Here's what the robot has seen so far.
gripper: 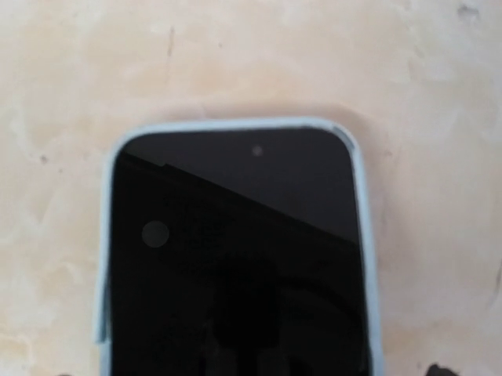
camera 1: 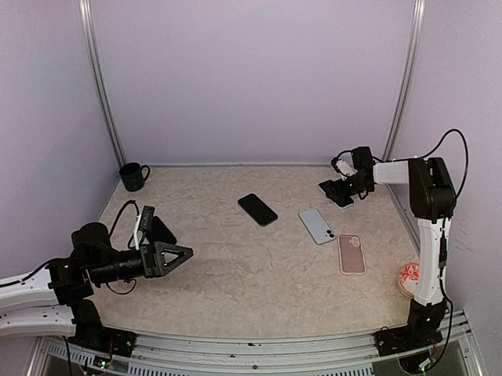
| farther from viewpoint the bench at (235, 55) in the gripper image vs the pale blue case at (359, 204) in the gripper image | the bench |
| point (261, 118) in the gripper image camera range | 13 centimeters |
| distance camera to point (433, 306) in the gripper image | 12 centimeters |
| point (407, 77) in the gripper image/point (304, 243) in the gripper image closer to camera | point (304, 243) in the gripper image |
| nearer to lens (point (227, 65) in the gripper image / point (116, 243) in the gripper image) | point (116, 243) in the gripper image |
